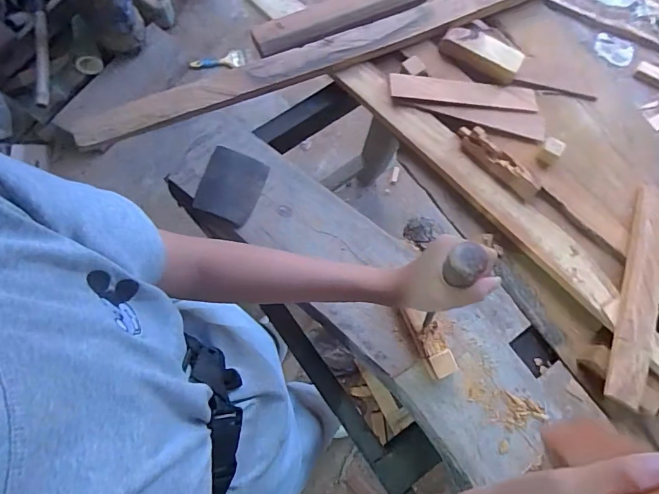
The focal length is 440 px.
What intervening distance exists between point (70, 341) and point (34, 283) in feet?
0.125

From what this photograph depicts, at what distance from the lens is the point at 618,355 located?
60.6 cm

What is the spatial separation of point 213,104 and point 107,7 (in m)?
0.789

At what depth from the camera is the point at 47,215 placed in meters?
0.267

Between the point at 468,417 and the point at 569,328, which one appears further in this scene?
the point at 569,328

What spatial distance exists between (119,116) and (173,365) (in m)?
0.465

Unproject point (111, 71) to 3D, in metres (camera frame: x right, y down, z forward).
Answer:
(-0.674, -0.541, 1.350)

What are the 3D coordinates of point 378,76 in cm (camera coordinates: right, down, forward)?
(8.2, -28.6, 73.4)

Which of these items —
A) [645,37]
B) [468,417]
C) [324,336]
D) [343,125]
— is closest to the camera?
[468,417]

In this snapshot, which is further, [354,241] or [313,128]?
[313,128]

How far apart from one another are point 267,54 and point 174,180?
10.29 inches

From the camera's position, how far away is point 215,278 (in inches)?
16.54

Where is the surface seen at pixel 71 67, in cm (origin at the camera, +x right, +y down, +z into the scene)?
(-77.6, -54.0, 131.3)

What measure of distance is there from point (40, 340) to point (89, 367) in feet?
0.102

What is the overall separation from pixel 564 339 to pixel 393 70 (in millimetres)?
520

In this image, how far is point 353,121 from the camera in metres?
1.479

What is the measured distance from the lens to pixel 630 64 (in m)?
1.579

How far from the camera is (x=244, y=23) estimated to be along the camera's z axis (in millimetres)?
1468

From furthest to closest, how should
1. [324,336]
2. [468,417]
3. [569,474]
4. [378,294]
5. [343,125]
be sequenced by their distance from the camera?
[343,125] > [324,336] > [468,417] > [378,294] > [569,474]

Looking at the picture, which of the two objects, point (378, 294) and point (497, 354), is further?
point (497, 354)

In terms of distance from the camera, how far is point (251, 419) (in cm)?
43.7

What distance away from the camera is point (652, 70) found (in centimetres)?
156.1

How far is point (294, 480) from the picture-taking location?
0.557 meters
